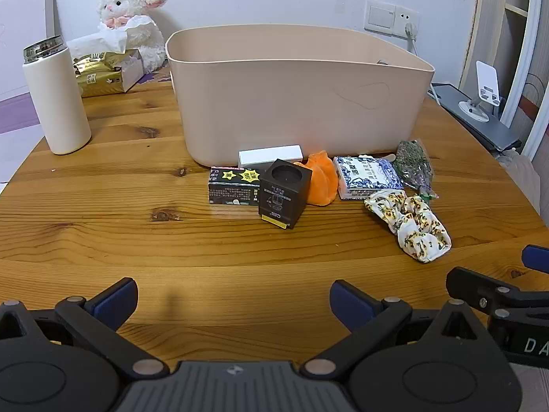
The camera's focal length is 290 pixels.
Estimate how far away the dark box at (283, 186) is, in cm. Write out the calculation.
Actual span ≈ 5.4 cm
Edge pixels: (276, 225), (288, 162)
Span in pixels = sqrt((288 - 276)^2 + (225 - 162)^2) = 64 px
Depth = focal length * actual span / span in pixels = 290 * 5.4 / 64 = 24.5 cm
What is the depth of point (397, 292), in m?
0.20
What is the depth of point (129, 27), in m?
0.49
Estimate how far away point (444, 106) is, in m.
0.57
